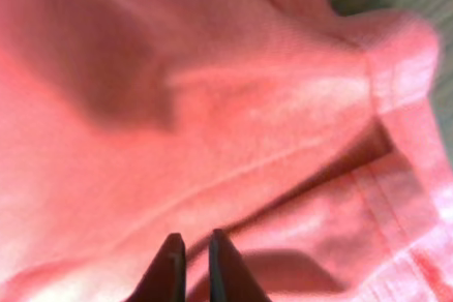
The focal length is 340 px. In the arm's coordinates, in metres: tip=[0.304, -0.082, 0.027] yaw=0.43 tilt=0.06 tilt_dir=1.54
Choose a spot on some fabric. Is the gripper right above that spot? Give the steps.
Fabric: at (127, 96)
Spot straight below the gripper: (192, 186)
Offset right in the image ≈ -0.023 m
Offset up in the image ≈ 0.036 m
Image right, in the arm's axes = (cos(yaw), sin(yaw)) = (cos(0.43), sin(0.43)) = (0.909, 0.417)
Image up, in the arm's axes = (-sin(yaw), cos(yaw)) = (-0.417, 0.909)
Move = offset right × image right + offset up × image up = -0.023 × (0.909, 0.417) + 0.036 × (-0.417, 0.909) = (-0.036, 0.023) m
New position = tip + move = (0.304, -0.082) + (-0.036, 0.023) = (0.268, -0.059) m
Length of the move = √((-0.036)² + 0.023²) = 0.043 m
Lined up (within 0.02 m)? 0.043 ≥ 0.02, so no
